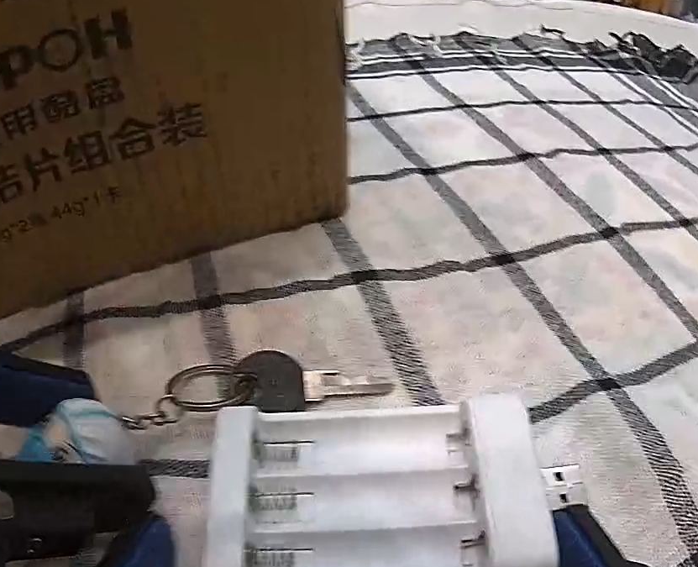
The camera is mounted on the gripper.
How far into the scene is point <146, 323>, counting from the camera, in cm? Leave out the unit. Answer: 16.2
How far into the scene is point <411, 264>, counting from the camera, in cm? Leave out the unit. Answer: 17.7
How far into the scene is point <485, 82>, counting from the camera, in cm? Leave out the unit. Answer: 31.0
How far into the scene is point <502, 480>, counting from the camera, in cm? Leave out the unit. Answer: 10.2
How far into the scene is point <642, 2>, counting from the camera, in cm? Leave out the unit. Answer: 199.0
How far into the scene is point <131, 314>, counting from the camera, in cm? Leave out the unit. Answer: 16.5
